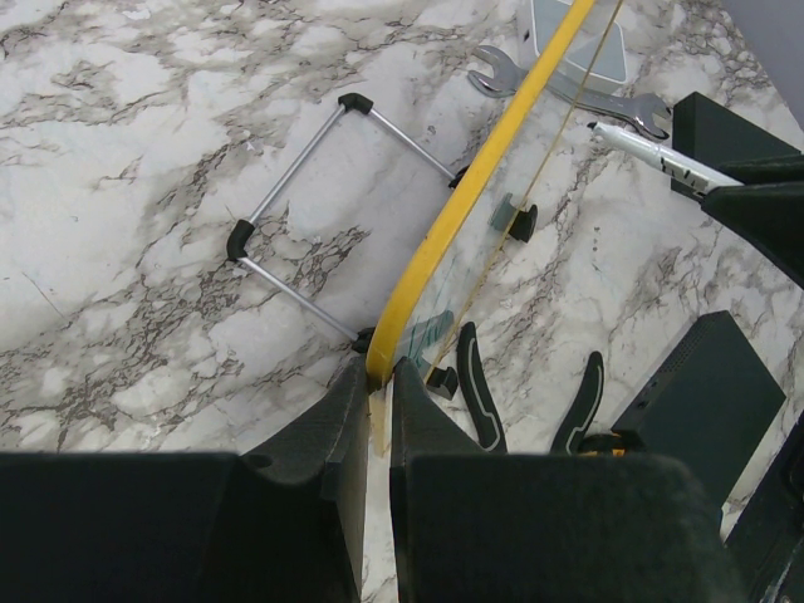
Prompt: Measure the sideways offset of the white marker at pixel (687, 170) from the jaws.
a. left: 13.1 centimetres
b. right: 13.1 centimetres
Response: b. right: 13.1 centimetres

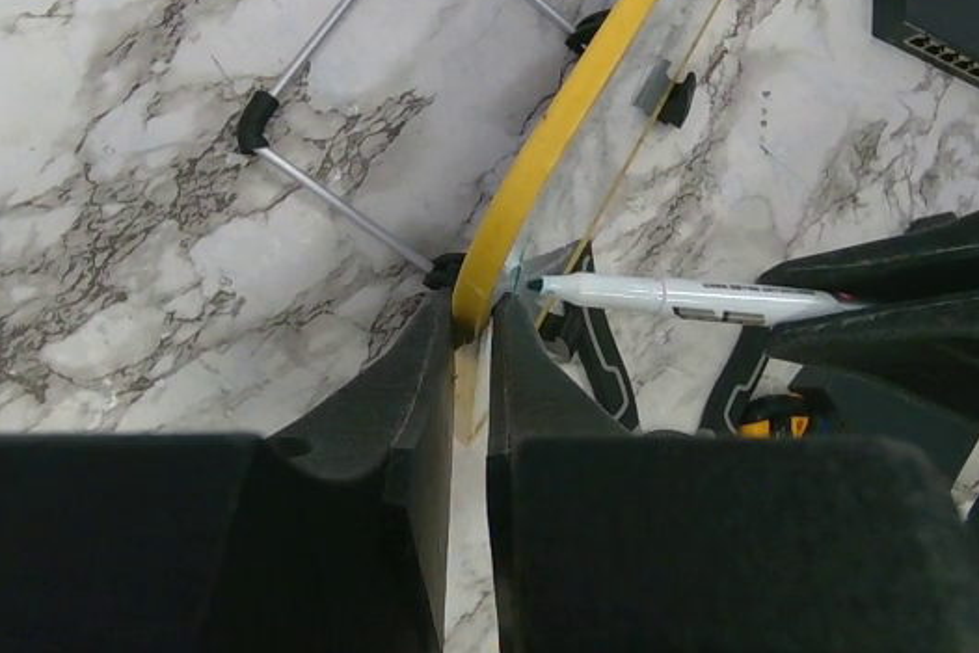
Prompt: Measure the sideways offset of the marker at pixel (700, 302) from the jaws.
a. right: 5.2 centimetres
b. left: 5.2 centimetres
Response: a. right: 5.2 centimetres

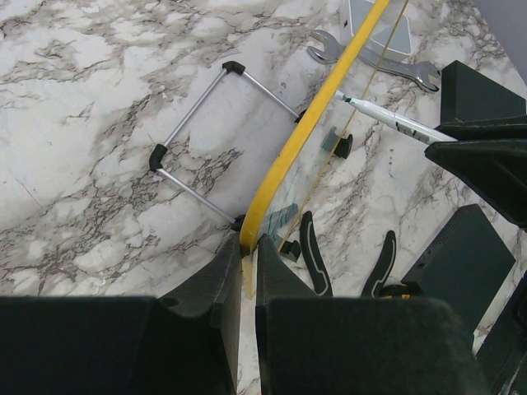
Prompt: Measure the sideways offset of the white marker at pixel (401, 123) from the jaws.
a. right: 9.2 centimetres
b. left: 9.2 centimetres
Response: a. right: 9.2 centimetres

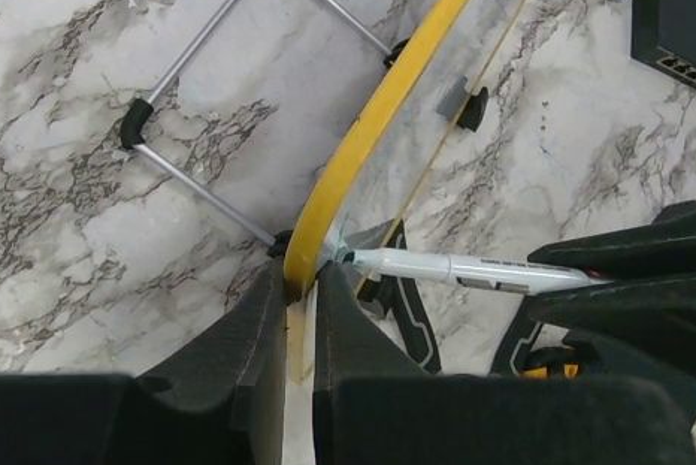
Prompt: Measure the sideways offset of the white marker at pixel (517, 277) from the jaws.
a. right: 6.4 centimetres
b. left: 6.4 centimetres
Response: a. right: 6.4 centimetres

